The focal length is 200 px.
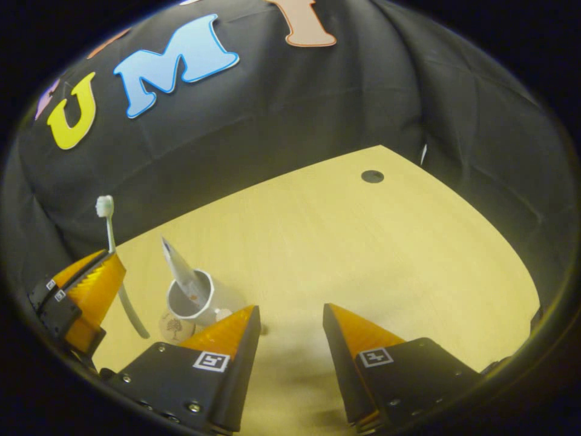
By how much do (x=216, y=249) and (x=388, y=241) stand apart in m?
0.339

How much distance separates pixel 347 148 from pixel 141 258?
2.383ft

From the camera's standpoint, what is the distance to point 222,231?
1.394 ft

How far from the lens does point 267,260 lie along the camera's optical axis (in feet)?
1.106

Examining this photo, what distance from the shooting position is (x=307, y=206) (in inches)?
16.48

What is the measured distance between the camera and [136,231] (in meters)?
0.528

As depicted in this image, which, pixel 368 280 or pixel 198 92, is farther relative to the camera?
pixel 198 92

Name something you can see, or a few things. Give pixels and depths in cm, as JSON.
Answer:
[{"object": "white cup", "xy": [196, 297], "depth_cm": 21.5}, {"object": "wooden desktop", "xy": [384, 254], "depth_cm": 28.8}, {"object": "coaster", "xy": [173, 327], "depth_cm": 25.3}]

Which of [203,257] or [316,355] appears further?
[203,257]

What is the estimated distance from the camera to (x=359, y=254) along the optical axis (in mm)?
300

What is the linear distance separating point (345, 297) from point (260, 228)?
23.4 cm

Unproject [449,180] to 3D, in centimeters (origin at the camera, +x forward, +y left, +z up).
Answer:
(49.2, -54.7, 15.0)

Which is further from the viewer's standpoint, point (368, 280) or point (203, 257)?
point (203, 257)

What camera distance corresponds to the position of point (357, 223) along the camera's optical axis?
0.350 meters

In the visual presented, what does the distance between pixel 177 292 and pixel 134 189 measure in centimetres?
45.3

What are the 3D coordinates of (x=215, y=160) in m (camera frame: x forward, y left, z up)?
(0.473, 0.201, 0.177)

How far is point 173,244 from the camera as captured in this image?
43.1cm

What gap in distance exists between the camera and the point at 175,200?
20.22 inches
